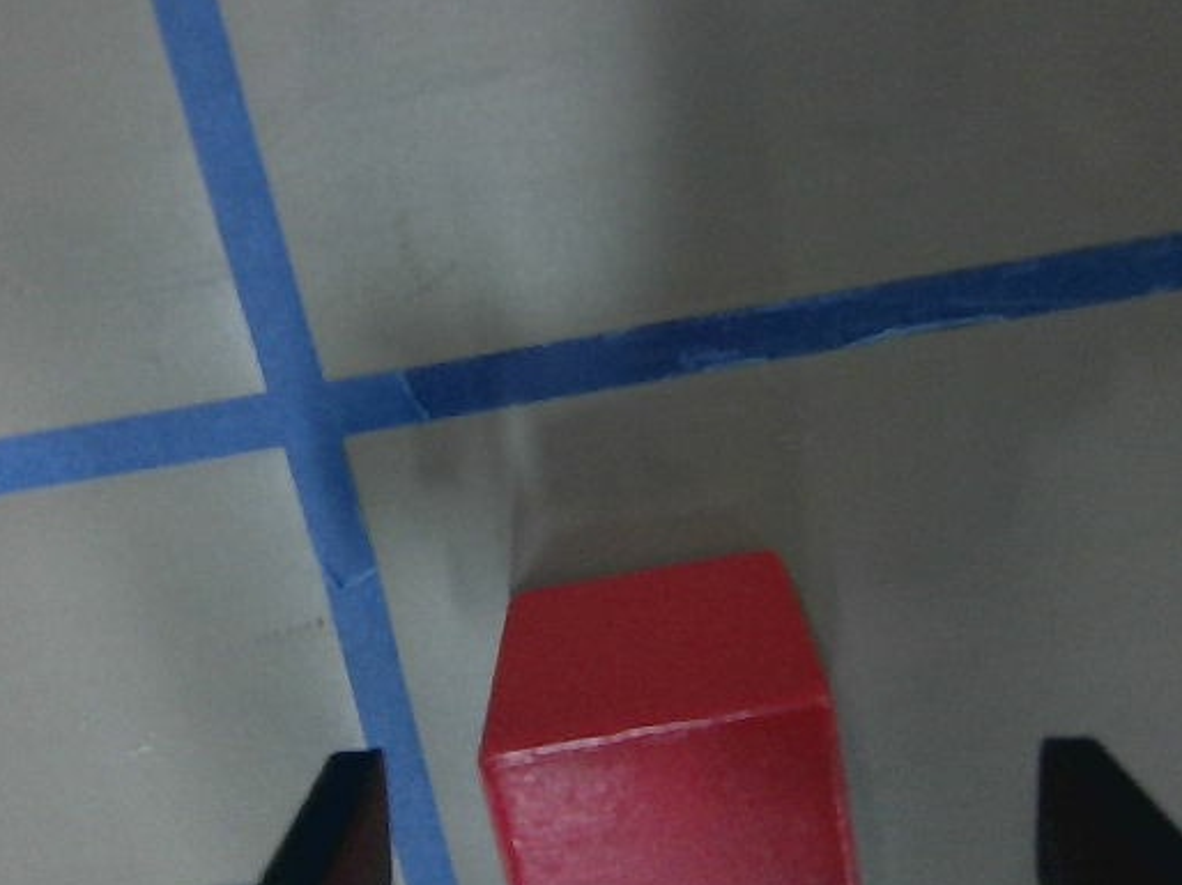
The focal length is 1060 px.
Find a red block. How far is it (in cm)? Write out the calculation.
Pixel: (665, 785)
Opposite edges: (486, 788), (835, 738)
Span in pixels = √((835 − 486)² + (788 − 738)²) = 353 px
Actual span ≈ 4.6 cm
Depth = focal length × actual span / span in pixels = 1060 × 4.6 / 353 = 13.8 cm
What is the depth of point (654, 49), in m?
0.159
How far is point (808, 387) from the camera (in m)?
0.175
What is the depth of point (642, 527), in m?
0.182
